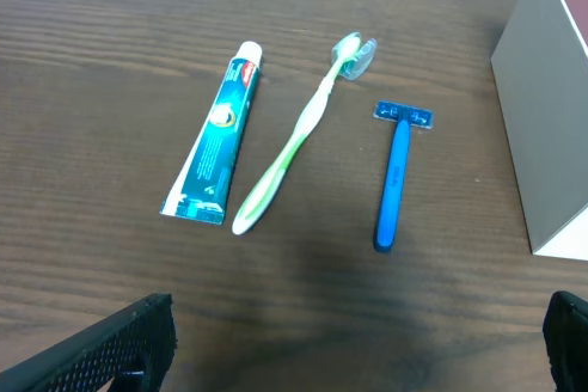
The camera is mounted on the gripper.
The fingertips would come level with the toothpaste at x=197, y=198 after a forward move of 12.0 centimeters.
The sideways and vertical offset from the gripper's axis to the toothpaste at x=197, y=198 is 8.7 centimeters to the left and 3.5 centimeters down.
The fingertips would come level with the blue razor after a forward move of 20.0 centimeters.
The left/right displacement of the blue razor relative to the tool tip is 4.2 centimeters to the right.
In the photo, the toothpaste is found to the left of the gripper.
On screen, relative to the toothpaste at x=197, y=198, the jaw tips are lower.
